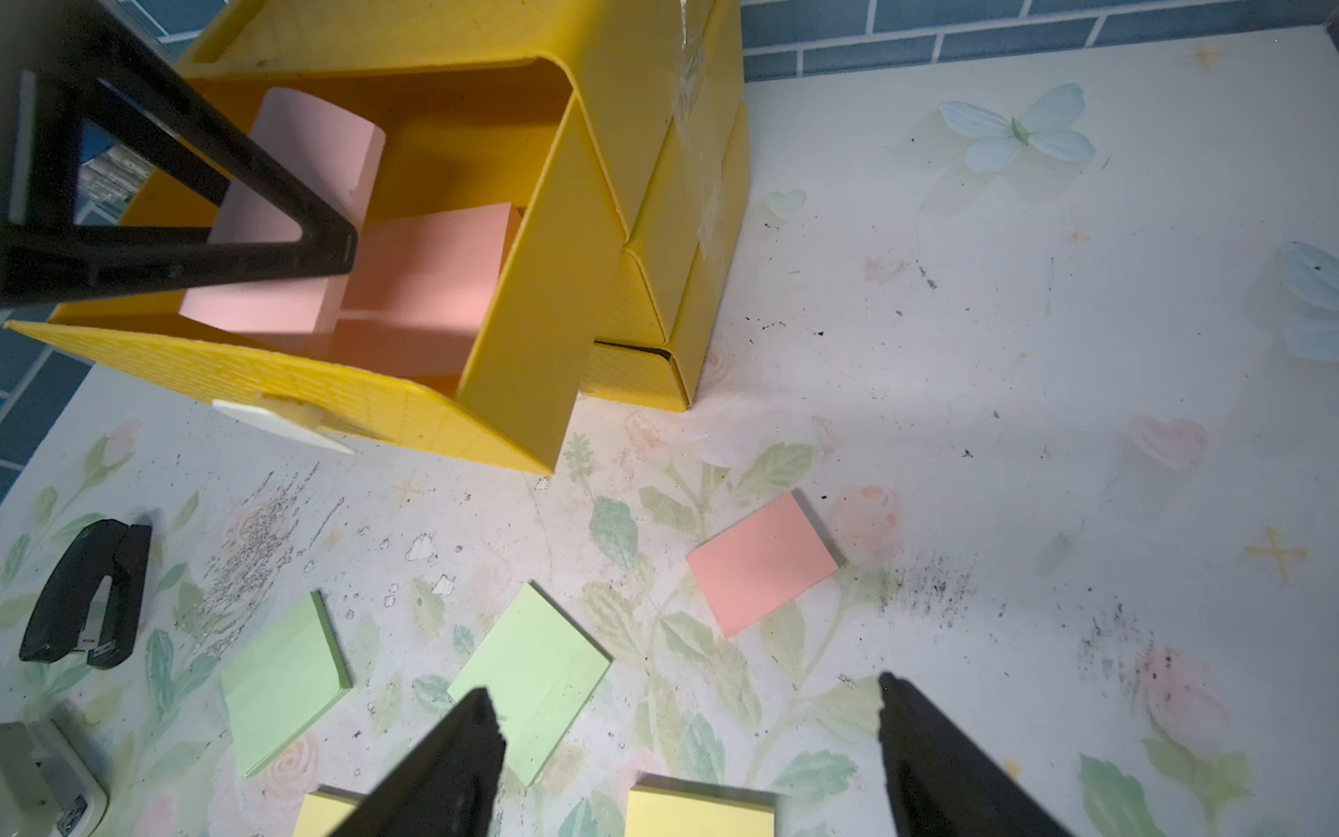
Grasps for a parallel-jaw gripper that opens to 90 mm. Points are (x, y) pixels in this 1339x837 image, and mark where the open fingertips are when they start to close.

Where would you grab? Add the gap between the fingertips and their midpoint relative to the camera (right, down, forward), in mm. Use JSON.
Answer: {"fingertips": [[735, 501], [787, 633]], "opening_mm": 80, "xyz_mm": [51, 75, 291]}

